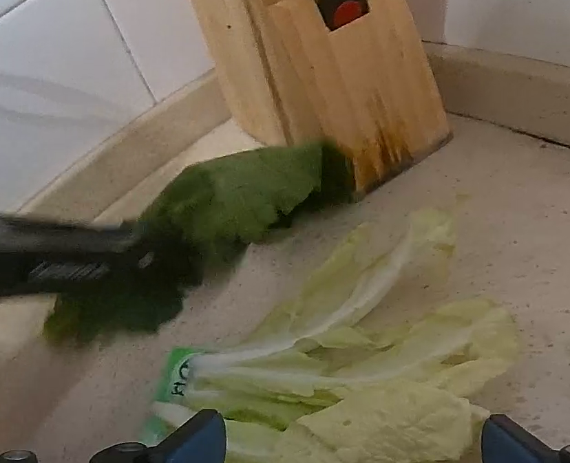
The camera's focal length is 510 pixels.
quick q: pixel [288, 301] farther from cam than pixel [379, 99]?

no

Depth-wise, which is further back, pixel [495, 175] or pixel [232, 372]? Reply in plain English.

Pixel [495, 175] is further away.

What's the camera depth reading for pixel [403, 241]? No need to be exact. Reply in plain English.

20 cm.

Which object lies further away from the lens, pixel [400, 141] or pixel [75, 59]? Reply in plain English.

Pixel [75, 59], it's more distant.

